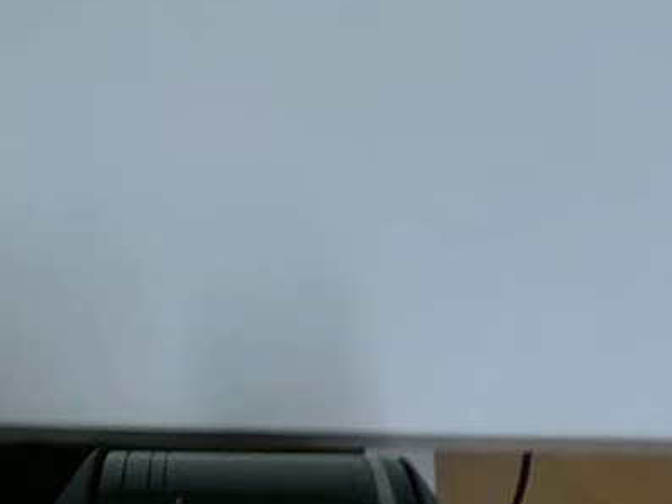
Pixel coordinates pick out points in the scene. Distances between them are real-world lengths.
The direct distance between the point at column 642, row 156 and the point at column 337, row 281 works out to 0.092 m.
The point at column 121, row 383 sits 0.268 m from the camera.
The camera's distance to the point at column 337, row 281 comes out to 0.286 m.
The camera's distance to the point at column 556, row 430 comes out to 0.279 m.
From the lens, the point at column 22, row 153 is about 0.287 m away.
